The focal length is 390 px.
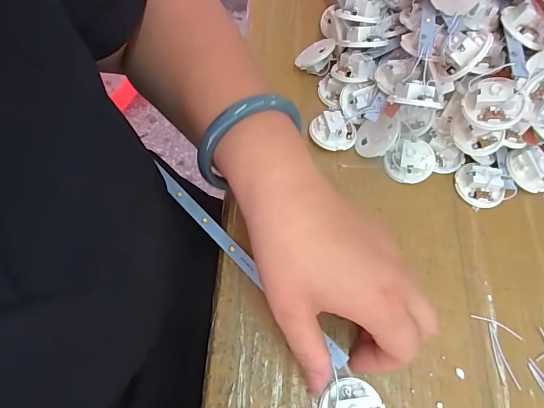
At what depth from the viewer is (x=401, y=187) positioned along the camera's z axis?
0.984 ft

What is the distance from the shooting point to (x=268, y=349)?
25.5cm

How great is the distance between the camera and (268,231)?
0.664 ft

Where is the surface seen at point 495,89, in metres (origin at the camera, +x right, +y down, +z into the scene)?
(0.144, -0.074, 0.243)

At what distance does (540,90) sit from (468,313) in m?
0.156

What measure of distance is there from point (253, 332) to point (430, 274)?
130 mm

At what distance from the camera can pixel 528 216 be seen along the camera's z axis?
29.0 cm

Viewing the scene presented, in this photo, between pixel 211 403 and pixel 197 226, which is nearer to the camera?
pixel 211 403

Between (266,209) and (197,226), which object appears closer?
(266,209)

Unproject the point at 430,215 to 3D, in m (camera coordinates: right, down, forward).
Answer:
(0.121, 0.009, 0.291)

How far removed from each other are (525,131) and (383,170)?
10.9 cm

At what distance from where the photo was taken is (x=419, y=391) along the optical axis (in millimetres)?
244

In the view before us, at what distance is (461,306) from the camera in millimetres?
265

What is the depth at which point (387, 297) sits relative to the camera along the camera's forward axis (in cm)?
19.5

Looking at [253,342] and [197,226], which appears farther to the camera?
[197,226]

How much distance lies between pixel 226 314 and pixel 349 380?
0.089m

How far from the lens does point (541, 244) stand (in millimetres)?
281

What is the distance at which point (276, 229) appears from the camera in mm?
200

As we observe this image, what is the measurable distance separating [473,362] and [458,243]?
81 millimetres

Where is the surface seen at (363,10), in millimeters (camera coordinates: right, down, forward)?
(72, -150, 296)

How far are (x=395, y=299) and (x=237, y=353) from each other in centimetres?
11.3

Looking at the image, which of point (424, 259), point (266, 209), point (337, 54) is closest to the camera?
point (266, 209)

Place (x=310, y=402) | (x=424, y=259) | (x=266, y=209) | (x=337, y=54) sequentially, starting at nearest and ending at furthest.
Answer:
(x=266, y=209)
(x=310, y=402)
(x=424, y=259)
(x=337, y=54)
